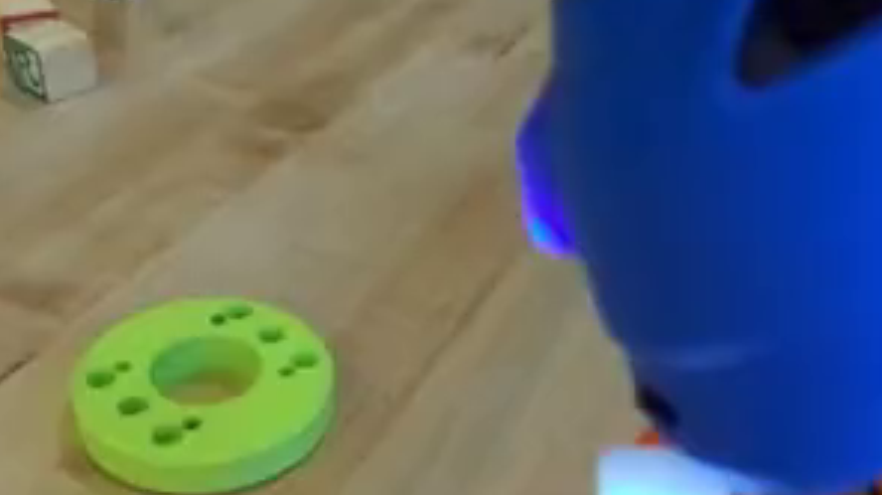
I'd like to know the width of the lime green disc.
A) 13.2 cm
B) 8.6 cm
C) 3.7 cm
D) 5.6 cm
B
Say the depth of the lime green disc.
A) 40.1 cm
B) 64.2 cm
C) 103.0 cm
A
